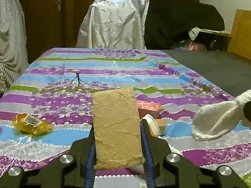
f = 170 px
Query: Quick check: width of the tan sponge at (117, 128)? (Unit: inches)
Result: 1.0 inches.
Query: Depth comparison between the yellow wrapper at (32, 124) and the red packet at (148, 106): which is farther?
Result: The red packet.
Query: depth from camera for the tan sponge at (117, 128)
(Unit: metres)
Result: 0.092 metres.
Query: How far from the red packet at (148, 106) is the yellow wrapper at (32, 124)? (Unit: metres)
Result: 0.331 metres.
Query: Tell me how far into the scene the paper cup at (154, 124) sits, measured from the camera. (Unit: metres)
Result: 0.359 metres.
